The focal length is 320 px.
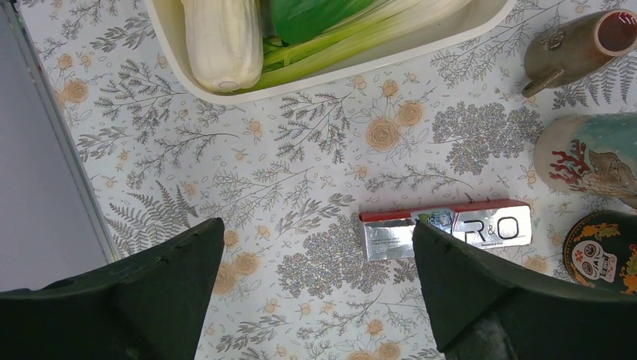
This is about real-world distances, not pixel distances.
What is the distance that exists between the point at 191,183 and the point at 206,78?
0.15 meters

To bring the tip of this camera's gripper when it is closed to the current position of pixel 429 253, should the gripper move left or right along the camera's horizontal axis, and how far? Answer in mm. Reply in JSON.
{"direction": "right", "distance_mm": 45}

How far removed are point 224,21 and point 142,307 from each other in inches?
11.34

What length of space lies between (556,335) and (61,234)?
525mm

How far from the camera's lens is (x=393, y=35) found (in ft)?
1.16

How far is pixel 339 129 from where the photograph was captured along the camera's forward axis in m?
0.40

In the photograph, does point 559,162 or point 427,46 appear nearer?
point 427,46

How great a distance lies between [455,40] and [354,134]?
148mm

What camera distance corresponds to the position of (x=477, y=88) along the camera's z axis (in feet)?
1.26

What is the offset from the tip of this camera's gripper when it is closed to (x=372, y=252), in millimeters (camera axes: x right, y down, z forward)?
(62, 60, 218)

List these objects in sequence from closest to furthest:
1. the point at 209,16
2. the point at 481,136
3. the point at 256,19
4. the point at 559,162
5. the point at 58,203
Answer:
the point at 209,16
the point at 256,19
the point at 559,162
the point at 481,136
the point at 58,203

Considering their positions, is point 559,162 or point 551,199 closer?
point 559,162

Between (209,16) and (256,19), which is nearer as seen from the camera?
(209,16)

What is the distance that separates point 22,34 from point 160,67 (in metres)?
0.19

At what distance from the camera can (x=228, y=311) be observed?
429mm

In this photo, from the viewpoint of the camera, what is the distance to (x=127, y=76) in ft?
1.32

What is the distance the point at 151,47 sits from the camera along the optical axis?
1.304ft

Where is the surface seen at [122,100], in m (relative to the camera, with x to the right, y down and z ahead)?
(-0.250, -0.106, 0.406)

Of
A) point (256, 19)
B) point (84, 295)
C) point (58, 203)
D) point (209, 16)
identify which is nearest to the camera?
point (84, 295)

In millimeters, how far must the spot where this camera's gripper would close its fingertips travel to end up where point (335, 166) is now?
256

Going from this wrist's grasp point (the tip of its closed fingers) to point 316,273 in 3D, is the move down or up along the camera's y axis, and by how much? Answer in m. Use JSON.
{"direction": "down", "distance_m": 0.097}

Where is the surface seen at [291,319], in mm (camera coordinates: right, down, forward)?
(-38, 179, 425)

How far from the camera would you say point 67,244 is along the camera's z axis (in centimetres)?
42.0

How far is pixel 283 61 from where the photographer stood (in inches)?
14.43

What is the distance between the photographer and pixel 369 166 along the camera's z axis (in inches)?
15.74

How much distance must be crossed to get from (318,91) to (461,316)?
0.34 meters

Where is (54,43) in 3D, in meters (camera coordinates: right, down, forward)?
(-0.335, -0.176, 0.403)
